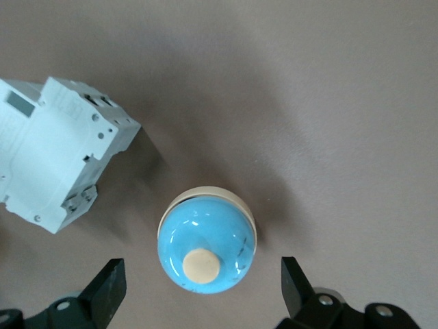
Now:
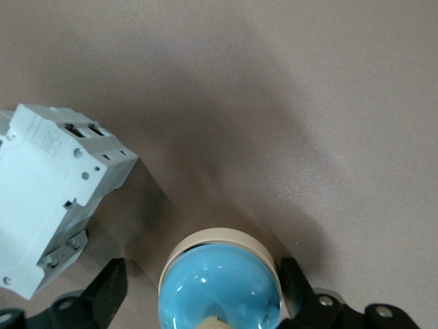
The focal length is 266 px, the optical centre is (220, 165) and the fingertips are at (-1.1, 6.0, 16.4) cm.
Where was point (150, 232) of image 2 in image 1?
[149, 188]
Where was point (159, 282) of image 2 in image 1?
[158, 228]
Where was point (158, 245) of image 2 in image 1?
[156, 200]
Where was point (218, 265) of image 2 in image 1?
[206, 212]
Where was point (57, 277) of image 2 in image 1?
[74, 222]
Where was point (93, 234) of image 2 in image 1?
[101, 190]
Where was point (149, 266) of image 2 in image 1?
[149, 218]
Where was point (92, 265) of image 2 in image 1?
[100, 216]
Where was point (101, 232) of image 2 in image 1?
[108, 188]
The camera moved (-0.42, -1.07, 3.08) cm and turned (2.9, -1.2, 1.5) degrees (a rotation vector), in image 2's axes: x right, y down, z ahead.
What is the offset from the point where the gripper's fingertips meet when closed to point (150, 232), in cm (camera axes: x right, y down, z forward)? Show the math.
Match in image 1: (149, 188)
Lens distortion: small
With the camera's turn undone = (149, 188) rotated by (-2.9, 1.2, -1.5) degrees = (155, 203)
Disparity in y = 203 − 232 = -29 px
Pixels from centre = 203 − 165 = 38 px
Depth = (focal length × move down − pixels from centre × move ahead) / disparity = (266 × (-1.07) − 38 × 3.08) / (-29) = (-284.62 − 117.04) / (-29) = -401.66 / (-29) = 13.9 cm
Right of the camera = (x − centre x) × depth / focal length = (150 − 220) × 13.9 / 266 = -3.7 cm
Down from the camera = (y − centre y) × depth / focal length = (232 − 165) × 13.9 / 266 = 3.5 cm
Offset = (right, down, depth) − fingertips = (-3.7, 3.5, 13.9) − (-1.1, 6.0, 16.4) = (-2.6, -2.5, -2.5) cm
If I closed now, would that point be between the fingertips? no
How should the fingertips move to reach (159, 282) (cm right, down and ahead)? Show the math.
Match in image 1: (158, 228)
Lens distortion: small
With the camera's turn undone = (158, 228) rotated by (-2.9, 1.2, -1.5) degrees = (165, 244)
Disparity in y = 244 − 282 = -38 px
Pixels from centre = 244 − 165 = 79 px
Depth = (focal length × move down − pixels from centre × move ahead) / disparity = (266 × (-1.07) − 79 × 3.08) / (-38) = (-284.62 − 243.32) / (-38) = -527.94 / (-38) = 13.9 cm
Right of the camera = (x − centre x) × depth / focal length = (159 − 220) × 13.9 / 266 = -3.2 cm
Down from the camera = (y − centre y) × depth / focal length = (282 − 165) × 13.9 / 266 = 6.1 cm
Offset = (right, down, depth) − fingertips = (-3.2, 6.1, 13.9) − (-1.1, 6.0, 16.4) = (-2.1, 0.1, -2.5) cm
If I closed now, would that point be between the fingertips? maybe
